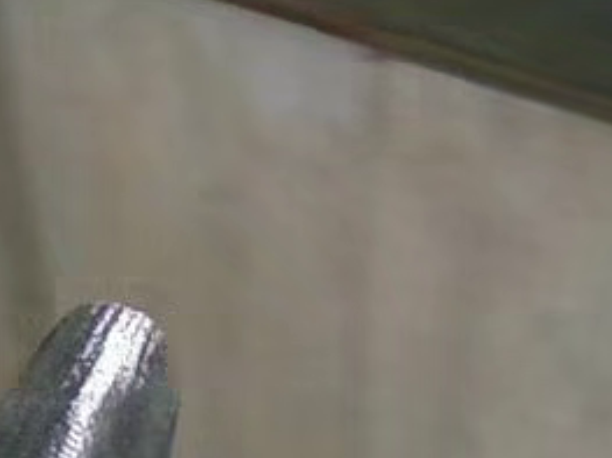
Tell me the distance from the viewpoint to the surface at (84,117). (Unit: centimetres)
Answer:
Approximately 77.5 cm
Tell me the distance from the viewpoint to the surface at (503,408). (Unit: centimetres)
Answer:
Approximately 56.1 cm
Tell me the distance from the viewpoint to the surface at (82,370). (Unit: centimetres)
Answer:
Approximately 8.2 cm
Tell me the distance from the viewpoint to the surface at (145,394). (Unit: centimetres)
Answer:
Approximately 8.9 cm
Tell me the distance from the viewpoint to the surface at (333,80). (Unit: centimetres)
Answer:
Approximately 55.3 cm
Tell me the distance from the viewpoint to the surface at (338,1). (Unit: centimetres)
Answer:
Approximately 51.5 cm
